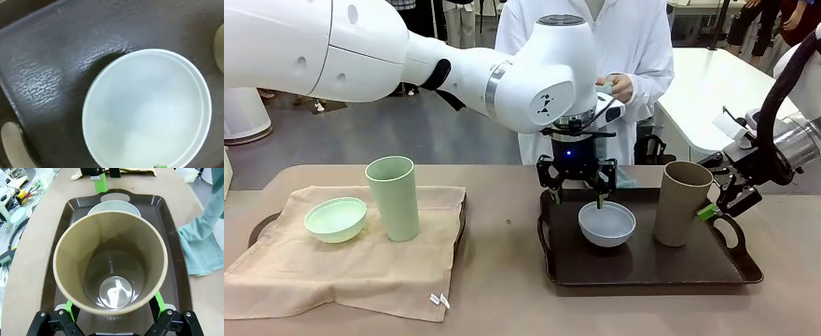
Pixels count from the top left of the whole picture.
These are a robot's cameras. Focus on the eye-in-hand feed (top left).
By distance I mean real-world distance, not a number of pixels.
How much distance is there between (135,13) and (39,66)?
111 millimetres

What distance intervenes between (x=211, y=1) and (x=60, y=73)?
0.19 metres

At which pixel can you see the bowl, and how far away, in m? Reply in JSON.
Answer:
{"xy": [146, 115], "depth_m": 0.235}

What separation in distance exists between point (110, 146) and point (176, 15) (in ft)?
0.50

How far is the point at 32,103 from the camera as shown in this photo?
0.749 ft

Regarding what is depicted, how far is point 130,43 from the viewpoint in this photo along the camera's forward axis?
0.804ft

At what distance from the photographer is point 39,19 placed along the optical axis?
0.22m

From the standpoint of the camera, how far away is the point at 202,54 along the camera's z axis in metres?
0.26

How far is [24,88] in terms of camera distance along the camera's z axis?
0.23m

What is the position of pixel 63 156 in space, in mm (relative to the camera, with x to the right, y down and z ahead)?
(-48, 74, 242)

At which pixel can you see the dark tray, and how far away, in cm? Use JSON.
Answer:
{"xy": [41, 60], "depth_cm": 22.7}

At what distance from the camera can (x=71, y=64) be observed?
0.23 meters

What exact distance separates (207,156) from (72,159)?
16.2 cm

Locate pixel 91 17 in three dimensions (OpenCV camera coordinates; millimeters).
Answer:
(-19, -65, 237)

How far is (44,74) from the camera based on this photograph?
0.23m

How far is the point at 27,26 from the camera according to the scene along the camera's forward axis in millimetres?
219
